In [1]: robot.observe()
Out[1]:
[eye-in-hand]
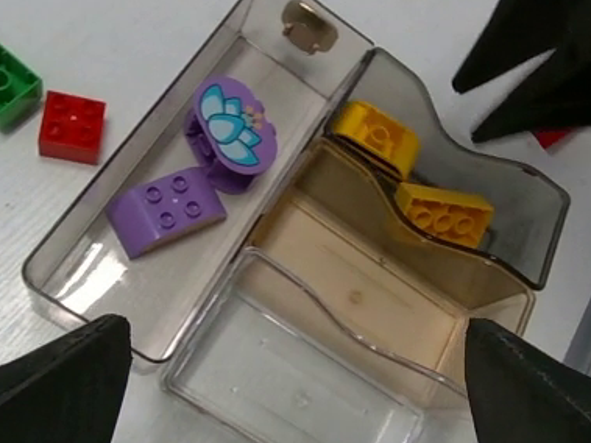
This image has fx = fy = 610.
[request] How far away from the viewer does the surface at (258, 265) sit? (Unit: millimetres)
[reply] 370 mm
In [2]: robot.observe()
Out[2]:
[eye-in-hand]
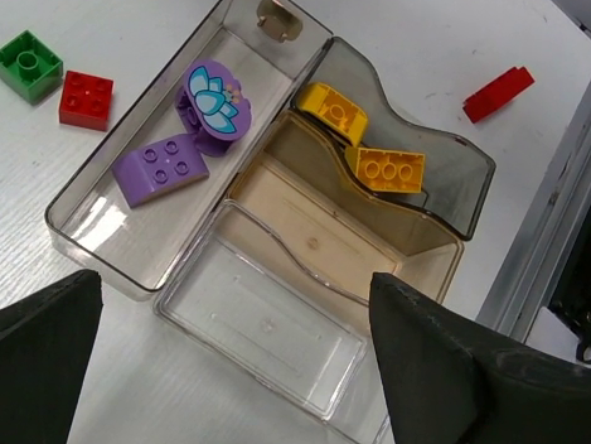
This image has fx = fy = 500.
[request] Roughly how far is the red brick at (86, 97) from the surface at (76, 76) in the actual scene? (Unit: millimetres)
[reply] 16 mm
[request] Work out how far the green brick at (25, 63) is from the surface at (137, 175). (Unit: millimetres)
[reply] 107 mm
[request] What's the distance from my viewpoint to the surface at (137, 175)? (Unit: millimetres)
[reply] 324 mm
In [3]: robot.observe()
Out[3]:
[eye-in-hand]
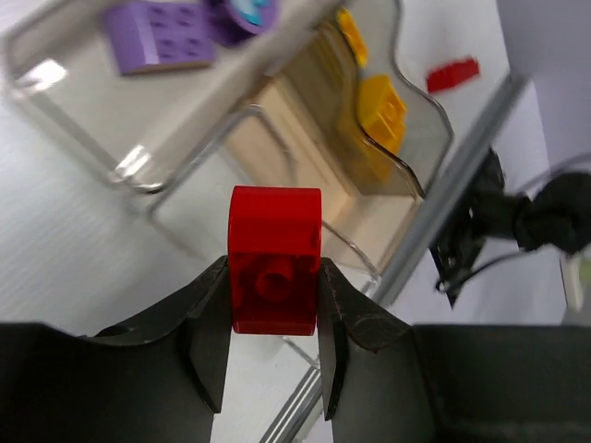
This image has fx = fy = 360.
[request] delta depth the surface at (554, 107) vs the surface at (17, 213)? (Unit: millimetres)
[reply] 423 mm
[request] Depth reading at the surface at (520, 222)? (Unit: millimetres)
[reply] 419 mm
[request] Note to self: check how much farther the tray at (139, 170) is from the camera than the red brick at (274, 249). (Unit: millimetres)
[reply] 92 mm
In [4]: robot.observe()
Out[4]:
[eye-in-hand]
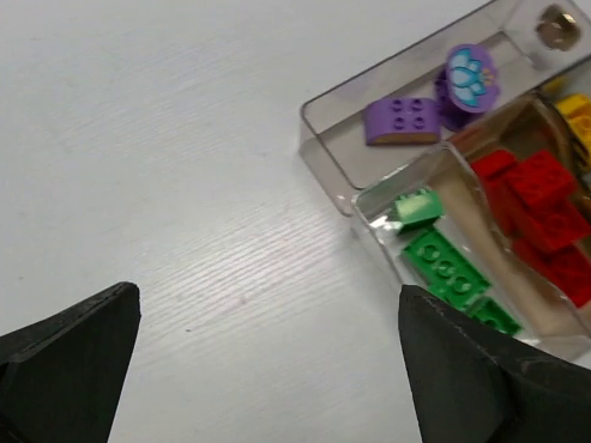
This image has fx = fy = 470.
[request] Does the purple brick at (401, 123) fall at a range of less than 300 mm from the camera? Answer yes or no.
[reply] No
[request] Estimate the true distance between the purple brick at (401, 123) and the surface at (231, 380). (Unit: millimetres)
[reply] 239 mm
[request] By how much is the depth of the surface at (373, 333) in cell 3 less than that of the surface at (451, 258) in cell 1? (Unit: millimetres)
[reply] 295 mm
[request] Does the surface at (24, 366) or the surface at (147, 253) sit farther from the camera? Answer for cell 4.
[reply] The surface at (147, 253)
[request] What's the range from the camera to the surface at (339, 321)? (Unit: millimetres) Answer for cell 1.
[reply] 370 mm
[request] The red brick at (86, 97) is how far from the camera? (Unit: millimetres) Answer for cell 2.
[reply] 323 mm
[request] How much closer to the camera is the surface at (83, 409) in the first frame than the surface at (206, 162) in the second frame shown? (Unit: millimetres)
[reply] 248 mm
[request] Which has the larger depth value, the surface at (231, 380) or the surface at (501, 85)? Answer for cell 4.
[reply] The surface at (501, 85)
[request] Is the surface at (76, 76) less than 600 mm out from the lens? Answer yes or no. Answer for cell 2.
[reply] Yes
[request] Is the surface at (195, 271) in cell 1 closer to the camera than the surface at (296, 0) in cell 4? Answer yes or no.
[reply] Yes
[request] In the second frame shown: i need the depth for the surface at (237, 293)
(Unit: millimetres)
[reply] 352 mm
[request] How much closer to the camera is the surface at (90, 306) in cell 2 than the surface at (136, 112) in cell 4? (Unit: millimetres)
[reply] 263 mm
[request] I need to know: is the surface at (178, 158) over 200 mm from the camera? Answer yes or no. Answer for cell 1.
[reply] Yes
